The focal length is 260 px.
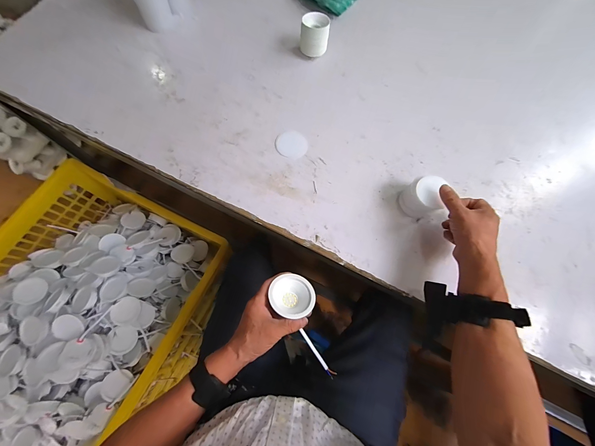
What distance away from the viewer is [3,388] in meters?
0.644

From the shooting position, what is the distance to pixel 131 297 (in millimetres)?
716

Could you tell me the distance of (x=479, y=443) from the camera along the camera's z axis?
271mm

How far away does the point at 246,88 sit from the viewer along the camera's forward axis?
1.830ft

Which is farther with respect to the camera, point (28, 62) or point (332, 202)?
point (28, 62)

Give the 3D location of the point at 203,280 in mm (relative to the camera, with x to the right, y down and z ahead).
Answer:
(-271, 165, 758)

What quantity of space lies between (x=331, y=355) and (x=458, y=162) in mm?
463

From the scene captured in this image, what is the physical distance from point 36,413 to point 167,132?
2.600 ft

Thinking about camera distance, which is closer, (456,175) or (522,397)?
(522,397)

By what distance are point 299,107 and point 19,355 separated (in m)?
0.908

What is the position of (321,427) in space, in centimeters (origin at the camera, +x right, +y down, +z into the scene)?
(3.0, 25.5, 32.9)

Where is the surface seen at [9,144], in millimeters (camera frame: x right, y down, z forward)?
(-918, -250, 841)

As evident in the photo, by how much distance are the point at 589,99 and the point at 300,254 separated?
969 mm

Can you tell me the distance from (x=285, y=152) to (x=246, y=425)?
16.93 inches

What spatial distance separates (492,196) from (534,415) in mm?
358

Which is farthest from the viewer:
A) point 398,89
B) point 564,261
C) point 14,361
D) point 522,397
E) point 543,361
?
point 14,361

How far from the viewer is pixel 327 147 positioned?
0.521 m

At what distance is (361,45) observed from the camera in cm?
61.2

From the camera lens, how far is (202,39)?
59.6cm

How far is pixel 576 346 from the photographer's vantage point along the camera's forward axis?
416 mm

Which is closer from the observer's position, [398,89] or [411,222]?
[411,222]

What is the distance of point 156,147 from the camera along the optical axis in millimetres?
508

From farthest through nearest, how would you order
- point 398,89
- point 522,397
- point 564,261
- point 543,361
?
point 398,89
point 564,261
point 543,361
point 522,397
